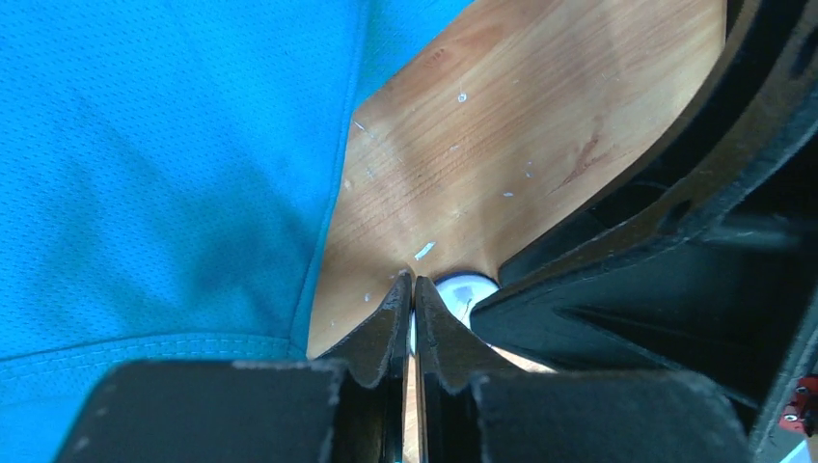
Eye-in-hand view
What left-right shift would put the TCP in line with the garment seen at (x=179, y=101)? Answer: left: 5.1 cm
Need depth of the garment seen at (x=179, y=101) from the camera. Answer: 9.1 cm
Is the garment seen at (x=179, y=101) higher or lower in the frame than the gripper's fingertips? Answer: higher
